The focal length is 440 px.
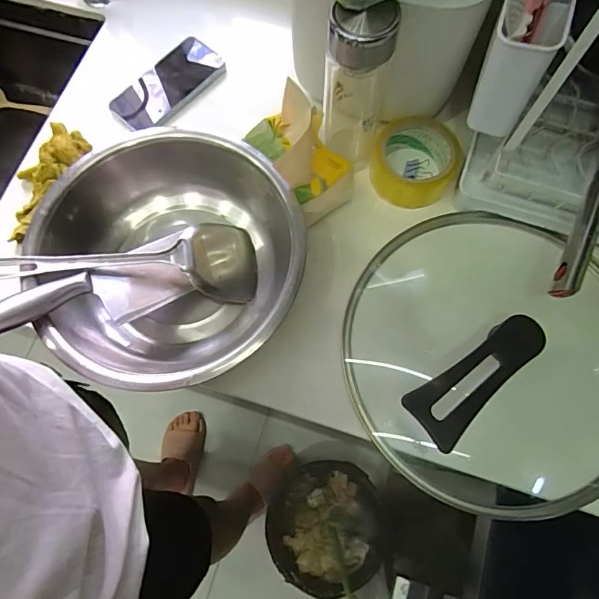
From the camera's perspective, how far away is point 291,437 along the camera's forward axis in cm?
127.2

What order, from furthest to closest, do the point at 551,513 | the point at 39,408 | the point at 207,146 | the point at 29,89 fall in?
the point at 29,89
the point at 207,146
the point at 551,513
the point at 39,408

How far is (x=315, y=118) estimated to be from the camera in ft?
1.558

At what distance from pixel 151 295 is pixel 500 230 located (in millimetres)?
418

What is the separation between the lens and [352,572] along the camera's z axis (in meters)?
0.967

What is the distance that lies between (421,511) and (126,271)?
88.4 centimetres

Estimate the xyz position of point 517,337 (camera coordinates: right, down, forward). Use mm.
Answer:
(207, 37, 422)

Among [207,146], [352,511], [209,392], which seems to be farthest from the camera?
[209,392]

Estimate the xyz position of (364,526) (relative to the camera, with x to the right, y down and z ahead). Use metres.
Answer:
(0.148, 0.516, 1.009)

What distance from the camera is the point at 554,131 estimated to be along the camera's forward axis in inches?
21.59

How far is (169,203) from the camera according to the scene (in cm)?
54.7

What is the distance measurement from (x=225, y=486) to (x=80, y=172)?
0.967 metres

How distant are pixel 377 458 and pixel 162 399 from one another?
2.072 ft

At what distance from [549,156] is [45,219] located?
1.950 ft

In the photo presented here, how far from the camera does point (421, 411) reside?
1.251 ft

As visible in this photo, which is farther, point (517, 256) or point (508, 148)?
point (517, 256)

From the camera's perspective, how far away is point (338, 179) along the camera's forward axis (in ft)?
1.582

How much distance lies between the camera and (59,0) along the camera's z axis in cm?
68.3

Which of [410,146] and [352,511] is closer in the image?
[410,146]

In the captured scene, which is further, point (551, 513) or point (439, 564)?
point (439, 564)

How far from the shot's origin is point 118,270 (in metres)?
0.470

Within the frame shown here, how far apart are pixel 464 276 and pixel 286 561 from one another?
0.755m

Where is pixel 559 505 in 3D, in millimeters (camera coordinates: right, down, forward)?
(259, 206, 441)
